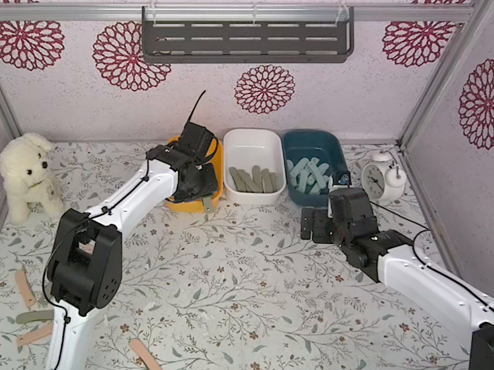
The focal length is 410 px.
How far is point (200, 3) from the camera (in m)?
0.944
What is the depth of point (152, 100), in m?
1.165
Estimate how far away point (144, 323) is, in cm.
89.0
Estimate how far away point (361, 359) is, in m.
0.841
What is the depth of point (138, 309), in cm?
90.8
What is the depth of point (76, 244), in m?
0.610
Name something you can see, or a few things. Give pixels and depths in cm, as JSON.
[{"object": "white plush dog toy", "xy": [30, 186], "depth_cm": 96.6}]
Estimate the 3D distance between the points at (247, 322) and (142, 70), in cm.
69.0
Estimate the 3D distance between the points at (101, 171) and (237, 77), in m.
0.466
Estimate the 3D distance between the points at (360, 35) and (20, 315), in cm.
104.2
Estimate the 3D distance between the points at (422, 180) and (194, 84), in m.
0.734
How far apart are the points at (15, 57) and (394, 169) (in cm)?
100.0
